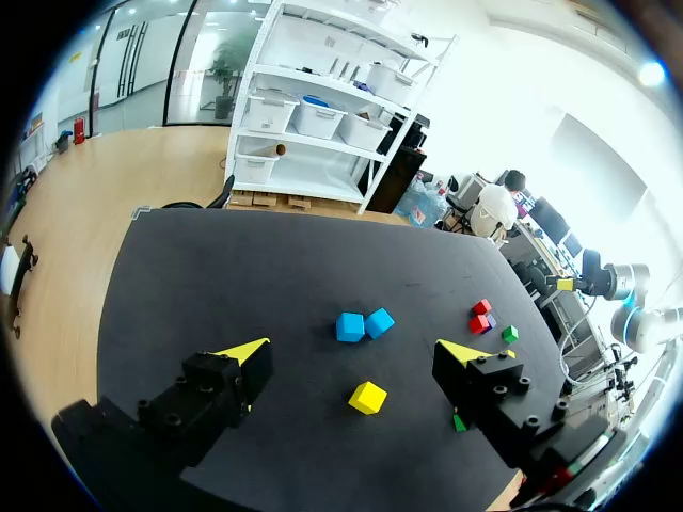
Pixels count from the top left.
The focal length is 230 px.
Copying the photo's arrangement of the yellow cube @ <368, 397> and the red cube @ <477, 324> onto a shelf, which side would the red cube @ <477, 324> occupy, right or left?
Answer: Right.
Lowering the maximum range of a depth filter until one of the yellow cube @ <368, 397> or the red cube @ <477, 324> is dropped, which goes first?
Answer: The red cube.
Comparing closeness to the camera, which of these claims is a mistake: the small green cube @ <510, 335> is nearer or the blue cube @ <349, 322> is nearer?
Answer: The small green cube is nearer.
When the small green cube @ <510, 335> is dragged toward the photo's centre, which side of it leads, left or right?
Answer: Left.
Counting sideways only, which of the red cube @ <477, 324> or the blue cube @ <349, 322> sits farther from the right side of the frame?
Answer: The blue cube.
